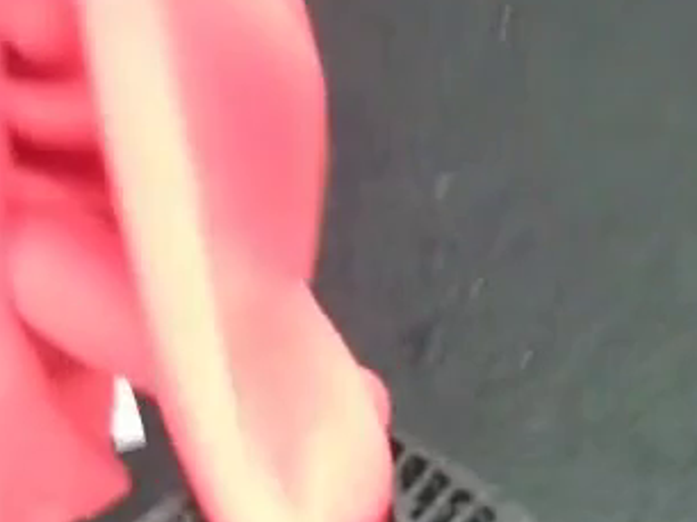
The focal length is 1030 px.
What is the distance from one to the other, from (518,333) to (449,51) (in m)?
0.074

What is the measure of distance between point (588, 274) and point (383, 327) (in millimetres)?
53

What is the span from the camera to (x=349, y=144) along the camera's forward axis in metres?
0.262

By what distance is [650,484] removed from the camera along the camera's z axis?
255 mm

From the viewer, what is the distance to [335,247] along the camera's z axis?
0.260 m

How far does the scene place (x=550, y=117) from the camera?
26.2 centimetres

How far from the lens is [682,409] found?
10.09 inches

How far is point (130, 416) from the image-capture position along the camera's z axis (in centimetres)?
23.5

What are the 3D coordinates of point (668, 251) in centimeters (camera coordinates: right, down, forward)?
(8.1, -0.2, 25.9)

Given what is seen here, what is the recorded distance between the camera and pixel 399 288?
259 millimetres

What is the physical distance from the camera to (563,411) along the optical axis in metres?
0.256

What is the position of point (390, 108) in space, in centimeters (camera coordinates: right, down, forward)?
(1.1, -3.9, 26.3)

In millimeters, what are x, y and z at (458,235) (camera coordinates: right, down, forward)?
(28, -6, 260)

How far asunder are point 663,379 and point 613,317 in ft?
0.065

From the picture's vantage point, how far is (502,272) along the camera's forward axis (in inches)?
10.21

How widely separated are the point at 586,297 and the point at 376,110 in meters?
0.071
